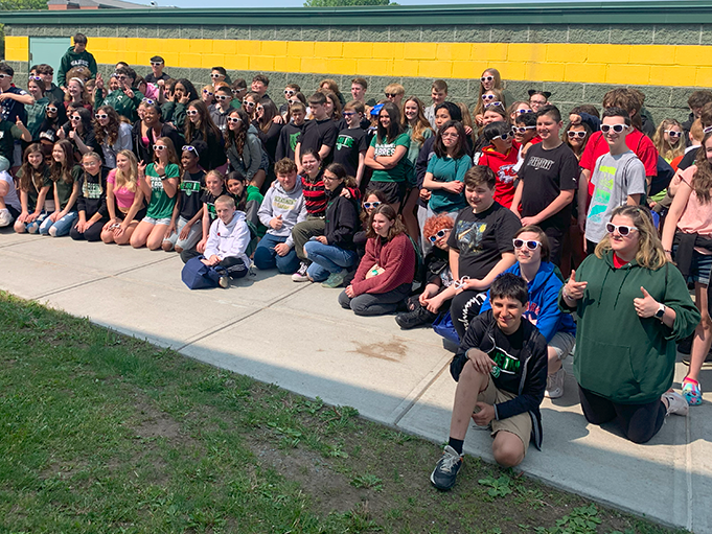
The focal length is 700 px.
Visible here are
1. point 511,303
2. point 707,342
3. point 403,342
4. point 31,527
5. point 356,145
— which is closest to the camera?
point 31,527

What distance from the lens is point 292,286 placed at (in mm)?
7738

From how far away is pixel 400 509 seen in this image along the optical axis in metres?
3.75

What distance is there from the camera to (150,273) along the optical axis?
8062mm

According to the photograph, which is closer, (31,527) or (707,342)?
(31,527)

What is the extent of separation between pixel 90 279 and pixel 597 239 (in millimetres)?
5336

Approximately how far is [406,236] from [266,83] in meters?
4.41

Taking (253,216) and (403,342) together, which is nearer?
(403,342)

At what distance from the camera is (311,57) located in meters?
12.4

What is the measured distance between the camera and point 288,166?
8.14m

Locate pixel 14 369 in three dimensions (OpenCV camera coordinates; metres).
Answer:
(-2.53, 0.76, 5.12)

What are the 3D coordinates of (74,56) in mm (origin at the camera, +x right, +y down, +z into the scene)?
(-5086, -3801, 12512)

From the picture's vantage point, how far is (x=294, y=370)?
5452 mm

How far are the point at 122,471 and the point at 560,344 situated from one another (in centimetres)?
319

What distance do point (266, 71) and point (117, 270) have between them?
6.10 meters

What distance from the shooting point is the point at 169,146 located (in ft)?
29.5

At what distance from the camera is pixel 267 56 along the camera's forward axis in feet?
42.2

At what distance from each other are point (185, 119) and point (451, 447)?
6.54m

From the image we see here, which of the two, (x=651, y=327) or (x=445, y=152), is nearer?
(x=651, y=327)

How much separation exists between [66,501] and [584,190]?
4864mm

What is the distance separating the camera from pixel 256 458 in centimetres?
415

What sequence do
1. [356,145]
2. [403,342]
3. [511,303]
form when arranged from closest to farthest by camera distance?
[511,303] < [403,342] < [356,145]

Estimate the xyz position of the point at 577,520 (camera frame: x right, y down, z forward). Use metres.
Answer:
(1.17, 1.34, 3.69)
